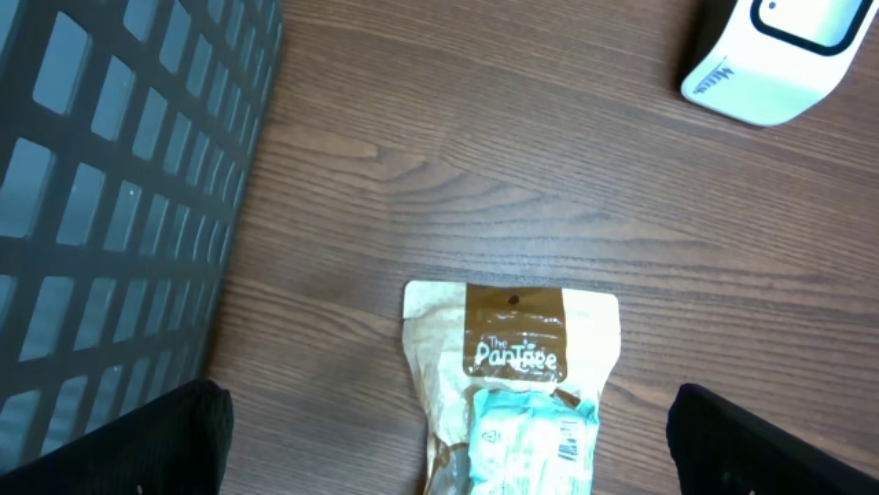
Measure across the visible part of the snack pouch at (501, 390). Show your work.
True size ≈ 12.7 cm
Edge pixels: (414, 387), (601, 394)
Size in pixels = √((601 - 414)² + (394 - 387)²) = 187 px
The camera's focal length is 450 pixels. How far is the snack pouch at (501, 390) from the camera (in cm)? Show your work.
Distance from the camera = focal length · true size / size in pixels = 450 · 12.7 / 187 = 30.6 cm
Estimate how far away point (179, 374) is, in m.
0.251
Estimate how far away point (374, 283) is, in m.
0.332
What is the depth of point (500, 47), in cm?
35.8
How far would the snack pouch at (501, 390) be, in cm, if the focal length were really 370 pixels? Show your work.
Distance from the camera = focal length · true size / size in pixels = 370 · 12.7 / 187 = 25.1 cm
